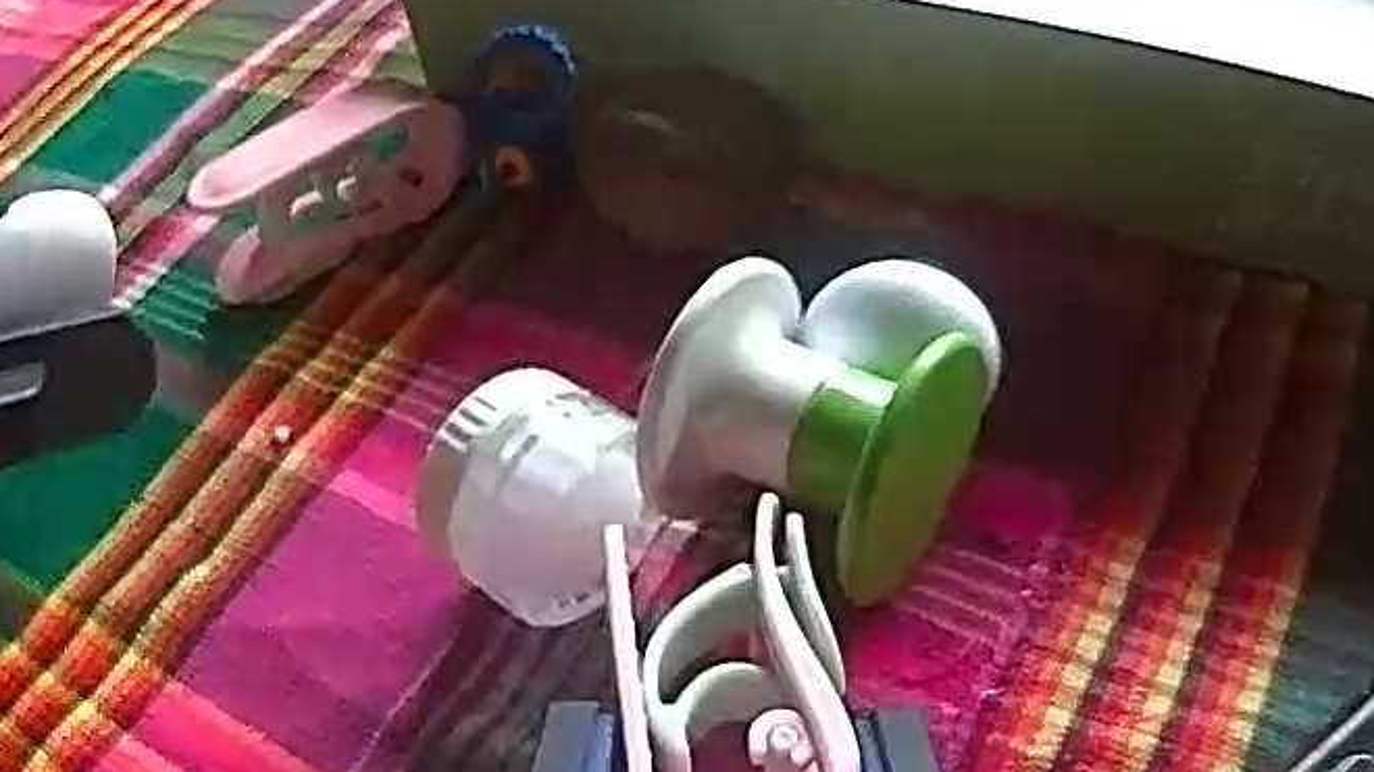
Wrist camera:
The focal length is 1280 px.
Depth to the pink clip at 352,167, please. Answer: Roughly 8.1 inches from the viewpoint.
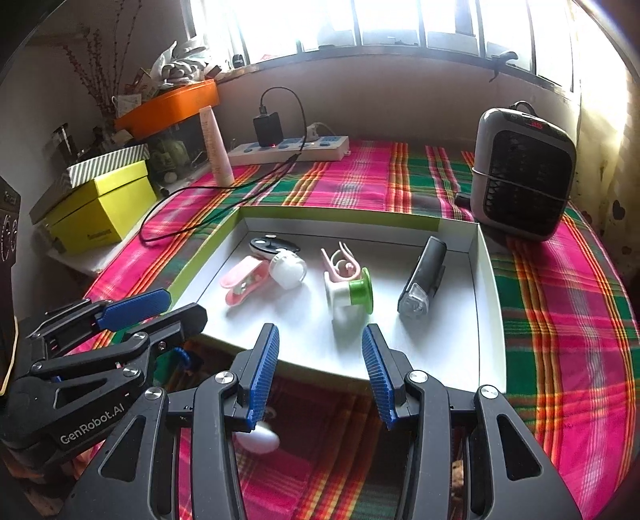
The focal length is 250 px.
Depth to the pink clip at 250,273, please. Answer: Roughly 7.6 inches from the viewpoint.
